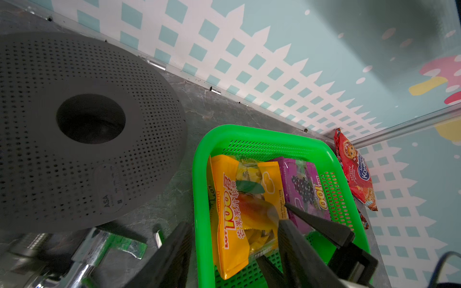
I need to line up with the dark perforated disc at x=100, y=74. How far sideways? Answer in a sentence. The side offset from the fingertips to the dark perforated disc works out to 15.6 centimetres left.
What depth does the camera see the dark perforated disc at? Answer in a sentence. The photo places the dark perforated disc at a depth of 19.0 centimetres.
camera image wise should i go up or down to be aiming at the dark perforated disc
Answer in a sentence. In the camera picture, the vertical way to aim at the dark perforated disc is up.
